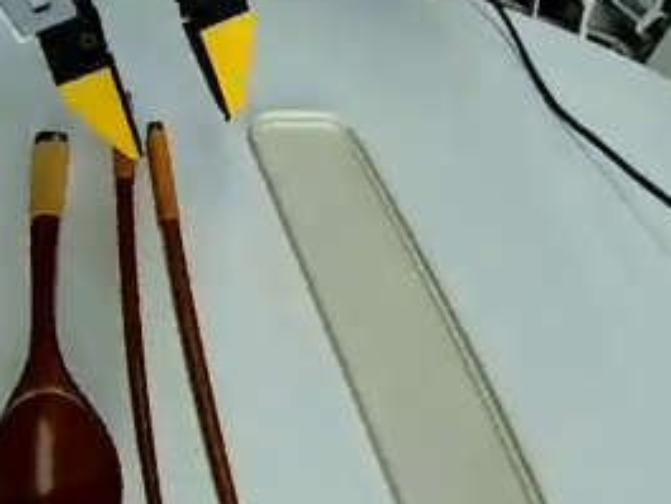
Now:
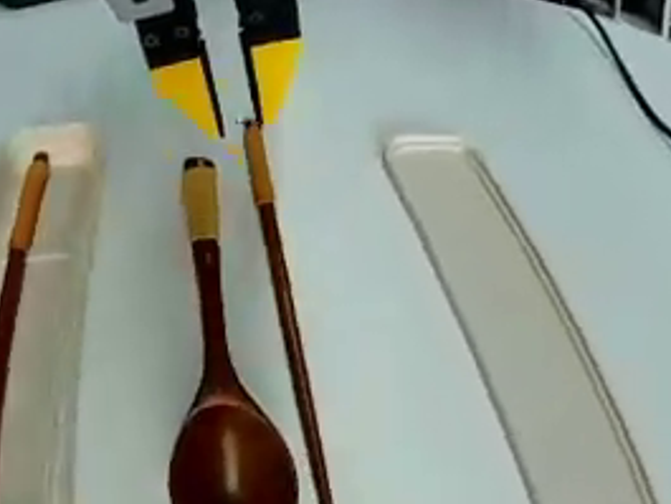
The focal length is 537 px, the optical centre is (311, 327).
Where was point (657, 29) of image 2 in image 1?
[572, 32]
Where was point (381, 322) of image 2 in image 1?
[227, 306]
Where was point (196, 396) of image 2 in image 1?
[18, 385]
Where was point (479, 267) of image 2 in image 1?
[345, 248]
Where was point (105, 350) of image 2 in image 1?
out of view
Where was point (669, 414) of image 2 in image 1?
[561, 409]
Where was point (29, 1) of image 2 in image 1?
out of view
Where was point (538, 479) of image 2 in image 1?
[404, 481]
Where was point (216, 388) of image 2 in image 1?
[40, 377]
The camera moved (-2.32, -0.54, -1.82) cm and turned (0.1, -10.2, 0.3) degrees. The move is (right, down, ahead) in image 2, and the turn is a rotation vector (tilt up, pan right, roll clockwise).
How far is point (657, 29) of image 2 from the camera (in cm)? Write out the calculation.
Match in image 1: (572, 32)
Lens distortion: too large to triangulate
Depth by eye ≈ 146.8 cm
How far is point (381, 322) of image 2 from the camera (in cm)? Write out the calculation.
Match in image 1: (227, 306)
Lens distortion: small
Corrected for the turn = (227, 306) rotated by (-0.1, 10.2, -0.3) degrees = (323, 307)
Disparity in x = 323 - 381 = -58 px
Pixels from centre = 323 - 311 = 12 px
Depth = (focal length × move right - pixels from centre × move ahead) / disparity = (537 × (-2.32) - 12 × (-1.82)) / (-58) = (-1245.84 - (-21.84)) / (-58) = -1224 / (-58) = 21.1 cm
